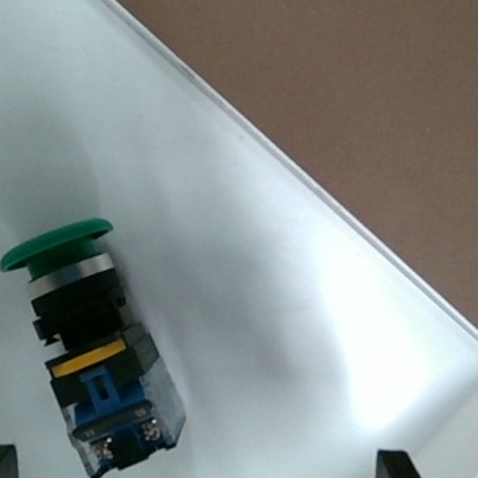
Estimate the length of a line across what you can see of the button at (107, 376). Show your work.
Actual span ≈ 7.7 cm
Opposite edges: (51, 232), (141, 461)
Span in the image = √((141 − 51)² + (461 − 232)²) = 246 px
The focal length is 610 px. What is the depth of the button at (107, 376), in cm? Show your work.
Depth = focal length × actual span ÷ span in the image = 610 × 7.7 ÷ 246 = 19.1 cm
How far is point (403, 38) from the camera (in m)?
0.289
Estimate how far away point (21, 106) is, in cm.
22.5
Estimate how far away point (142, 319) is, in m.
0.225
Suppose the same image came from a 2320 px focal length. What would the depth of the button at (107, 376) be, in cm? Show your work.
Depth = focal length × actual span ÷ span in the image = 2320 × 7.7 ÷ 246 = 72.6 cm
